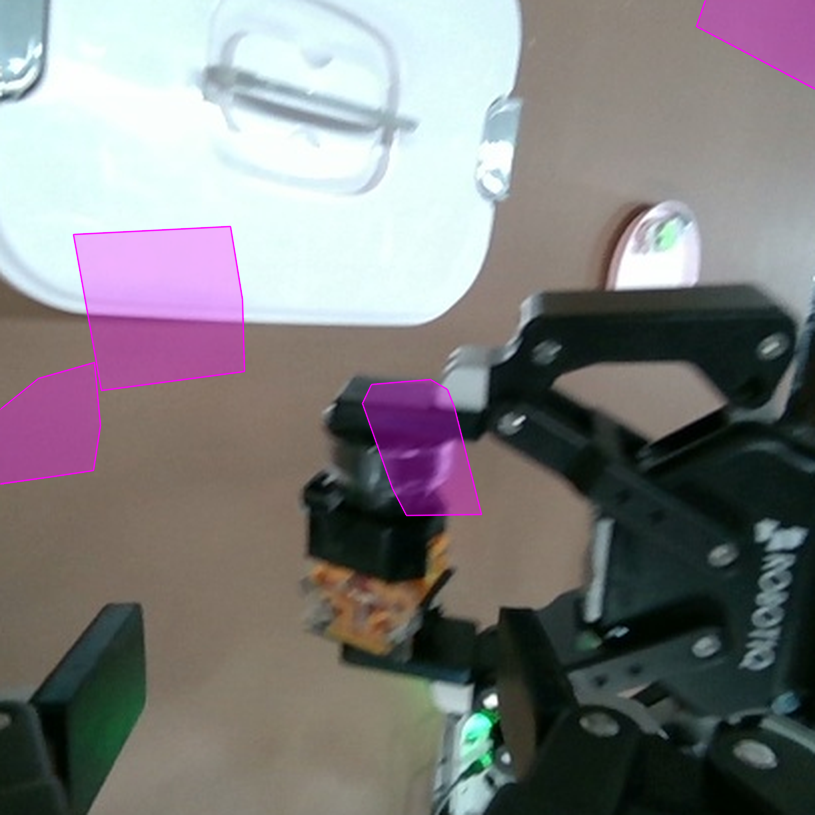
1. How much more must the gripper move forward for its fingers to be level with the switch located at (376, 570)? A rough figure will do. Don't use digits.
four centimetres
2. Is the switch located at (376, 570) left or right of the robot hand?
right
